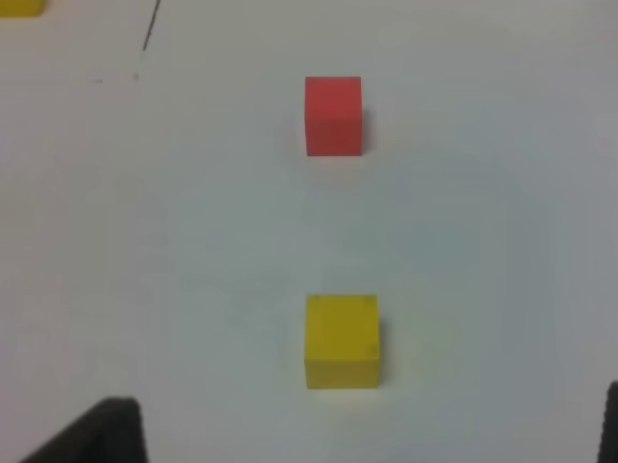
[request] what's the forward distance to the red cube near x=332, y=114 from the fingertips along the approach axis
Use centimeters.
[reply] 34.4 centimeters
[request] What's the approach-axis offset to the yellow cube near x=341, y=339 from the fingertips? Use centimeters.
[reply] 20.4 centimeters
